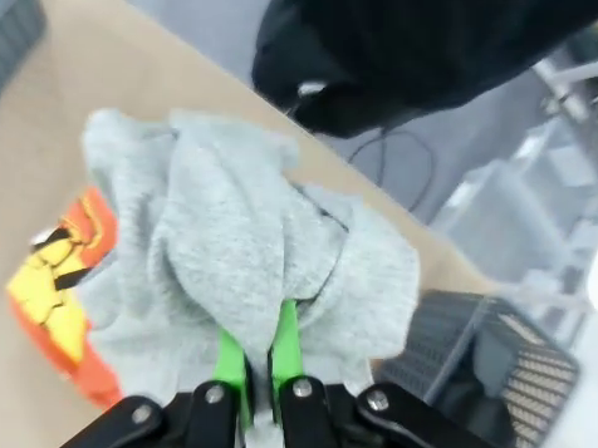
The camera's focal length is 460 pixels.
Behind the spot at [523, 384], at a greater camera distance, sits the spot at [593, 227], by 1181 mm.
Between the spot at [550, 3] and the spot at [461, 153], the distance is 1309 mm.
The camera is separated from the spot at [461, 153] by 1581 mm.
The distance between the lens and the spot at [162, 230] is 128 mm.
The spot at [385, 325] lies at roughly 150 mm from the camera.
Given the spot at [550, 3] and the spot at [582, 157], the farther one from the lens is the spot at [582, 157].
Straight-line distance, the spot at [523, 384] to the spot at [162, 230]: 603 mm.
